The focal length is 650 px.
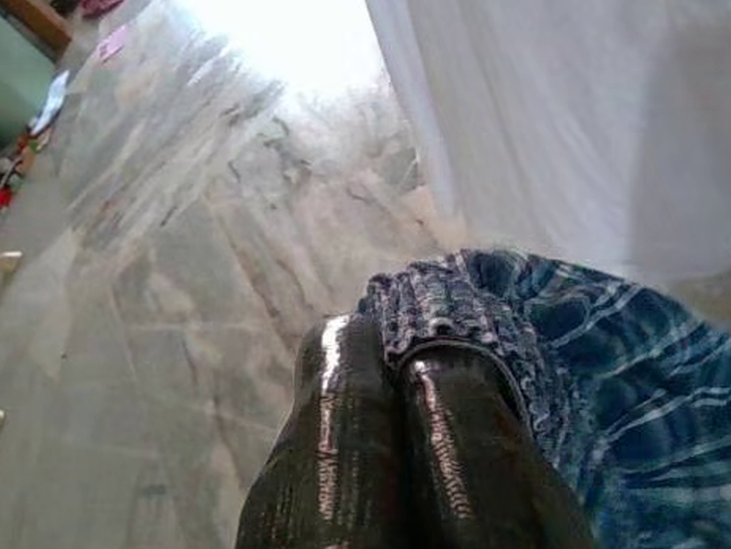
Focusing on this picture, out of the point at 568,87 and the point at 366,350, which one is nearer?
the point at 366,350

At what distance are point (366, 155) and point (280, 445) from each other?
114.2cm

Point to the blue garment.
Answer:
(657, 423)

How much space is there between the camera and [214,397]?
3.606 feet

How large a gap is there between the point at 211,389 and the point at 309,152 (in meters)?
0.503

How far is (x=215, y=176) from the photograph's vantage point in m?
1.413

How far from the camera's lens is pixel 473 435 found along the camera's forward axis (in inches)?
2.51

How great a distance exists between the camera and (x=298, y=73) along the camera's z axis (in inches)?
56.36

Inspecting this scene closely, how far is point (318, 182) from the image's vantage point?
4.007 feet

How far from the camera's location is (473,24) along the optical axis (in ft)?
2.177

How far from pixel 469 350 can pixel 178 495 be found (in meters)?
1.074

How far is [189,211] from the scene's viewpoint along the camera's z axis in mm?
1404

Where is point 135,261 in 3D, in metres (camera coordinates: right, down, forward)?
(-0.517, -0.027, 1.427)

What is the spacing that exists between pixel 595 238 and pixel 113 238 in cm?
114.7

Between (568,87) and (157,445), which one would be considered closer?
(568,87)

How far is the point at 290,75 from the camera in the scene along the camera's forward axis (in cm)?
144.3

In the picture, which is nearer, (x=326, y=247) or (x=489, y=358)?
(x=489, y=358)

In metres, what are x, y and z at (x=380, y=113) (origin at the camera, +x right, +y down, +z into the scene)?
(0.029, -0.302, 1.221)
